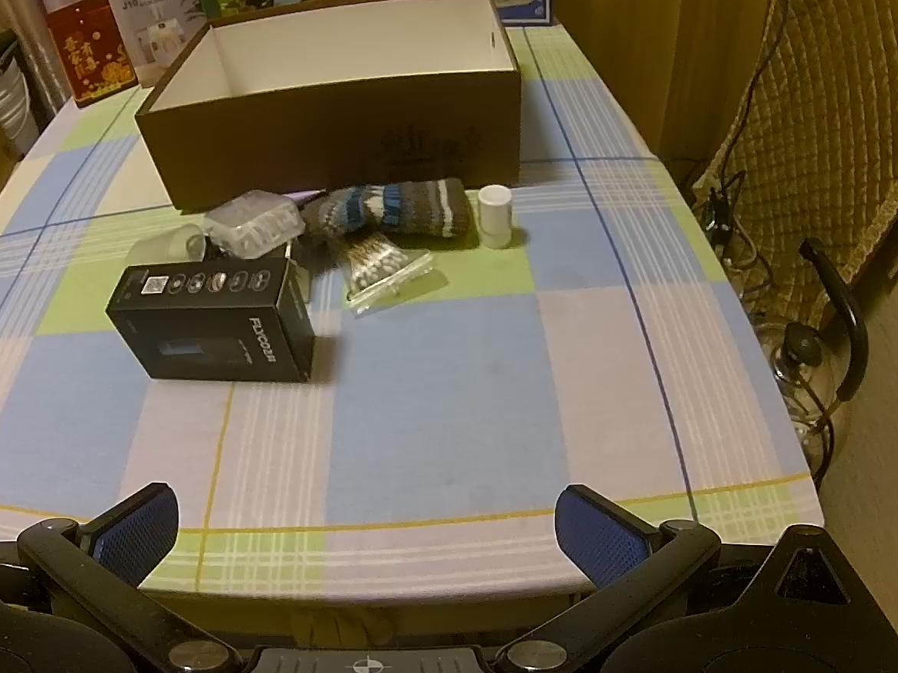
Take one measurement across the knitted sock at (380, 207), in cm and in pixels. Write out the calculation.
True size ≈ 13.3 cm
Opposite edges: (305, 207), (469, 207)
Apparent size = 469 - 305 = 164 px
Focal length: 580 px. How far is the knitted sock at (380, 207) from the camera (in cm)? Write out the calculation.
Distance from the camera = focal length × true size / apparent size = 580 × 13.3 / 164 = 47.0 cm
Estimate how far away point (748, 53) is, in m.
0.824
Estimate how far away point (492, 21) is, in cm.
54.4
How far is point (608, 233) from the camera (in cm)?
45.7
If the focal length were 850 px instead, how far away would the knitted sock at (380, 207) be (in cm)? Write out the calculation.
Distance from the camera = focal length × true size / apparent size = 850 × 13.3 / 164 = 68.9 cm
